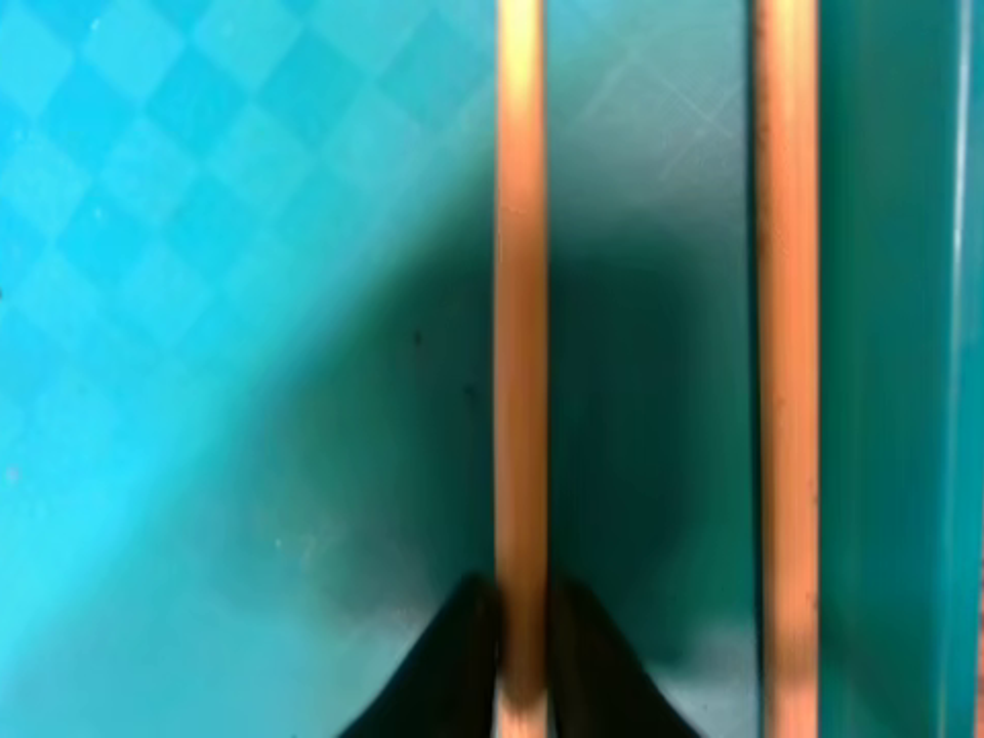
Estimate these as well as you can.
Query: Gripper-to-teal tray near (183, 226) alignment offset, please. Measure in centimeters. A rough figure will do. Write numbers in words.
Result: Five centimetres to the left, five centimetres up
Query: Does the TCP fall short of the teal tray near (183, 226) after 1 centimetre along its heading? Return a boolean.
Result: True
